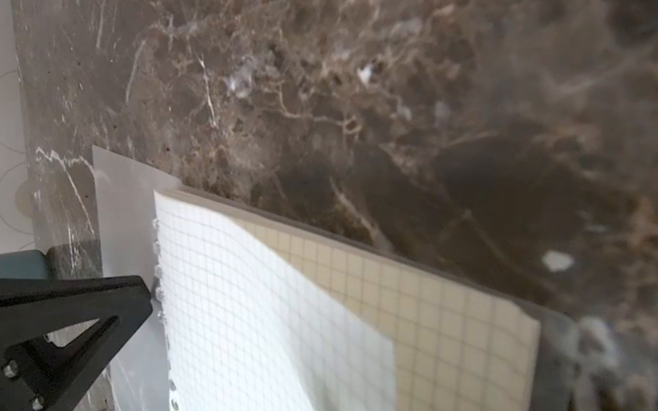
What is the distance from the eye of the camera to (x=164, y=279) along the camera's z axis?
214 mm

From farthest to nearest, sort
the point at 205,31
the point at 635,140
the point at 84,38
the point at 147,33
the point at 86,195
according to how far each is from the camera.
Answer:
the point at 86,195 > the point at 84,38 > the point at 147,33 > the point at 205,31 > the point at 635,140

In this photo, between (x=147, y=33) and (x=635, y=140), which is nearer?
(x=635, y=140)

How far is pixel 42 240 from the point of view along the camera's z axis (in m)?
0.516

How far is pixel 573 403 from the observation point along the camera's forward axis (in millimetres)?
80

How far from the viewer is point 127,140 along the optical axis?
24.1 centimetres

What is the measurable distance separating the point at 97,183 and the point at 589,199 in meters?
0.295

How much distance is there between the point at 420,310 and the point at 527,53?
50 millimetres

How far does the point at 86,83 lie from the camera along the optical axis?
291 mm

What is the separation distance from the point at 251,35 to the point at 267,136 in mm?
29

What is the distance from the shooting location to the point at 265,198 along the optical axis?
0.145 m

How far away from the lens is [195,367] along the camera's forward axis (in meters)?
0.197

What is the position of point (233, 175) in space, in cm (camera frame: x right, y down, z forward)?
(-3.4, -0.9, 15.9)

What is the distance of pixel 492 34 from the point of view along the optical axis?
0.084 metres

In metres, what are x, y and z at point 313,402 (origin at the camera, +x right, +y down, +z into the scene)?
(-0.005, 0.053, 0.131)

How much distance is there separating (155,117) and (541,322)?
0.178m

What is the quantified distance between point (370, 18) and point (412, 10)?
0.012 metres

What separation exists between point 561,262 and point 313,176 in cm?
6.5

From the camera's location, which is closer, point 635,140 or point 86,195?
point 635,140

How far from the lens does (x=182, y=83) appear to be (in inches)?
7.15

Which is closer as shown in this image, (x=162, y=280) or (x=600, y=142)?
(x=600, y=142)

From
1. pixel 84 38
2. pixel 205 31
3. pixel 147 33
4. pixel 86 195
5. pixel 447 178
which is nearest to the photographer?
pixel 447 178

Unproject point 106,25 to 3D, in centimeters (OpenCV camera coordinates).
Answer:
(-12.0, -9.0, 24.4)
